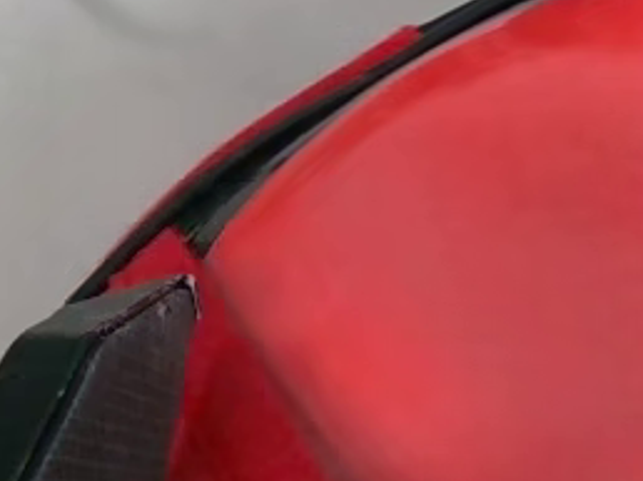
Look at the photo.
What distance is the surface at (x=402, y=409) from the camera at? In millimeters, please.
That's 104 mm.
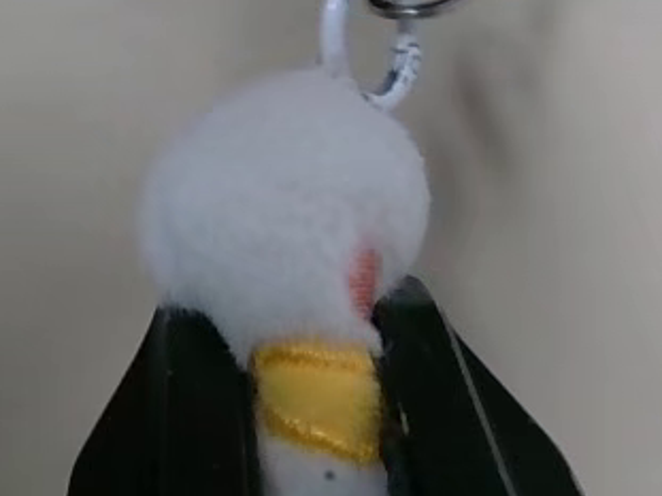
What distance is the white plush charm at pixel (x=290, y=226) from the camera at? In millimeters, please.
That's 73 mm.
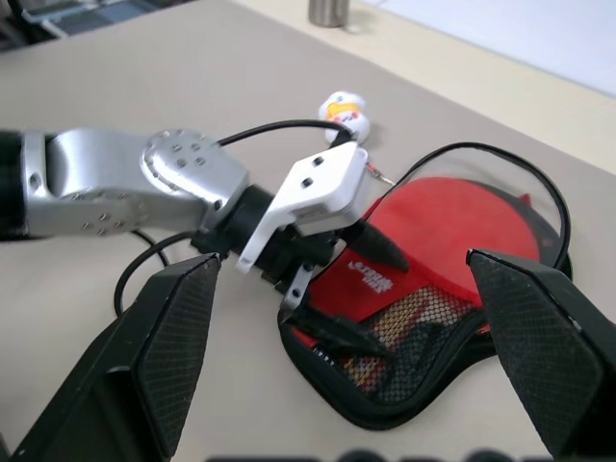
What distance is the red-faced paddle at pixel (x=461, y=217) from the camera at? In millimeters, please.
That's 348 mm.
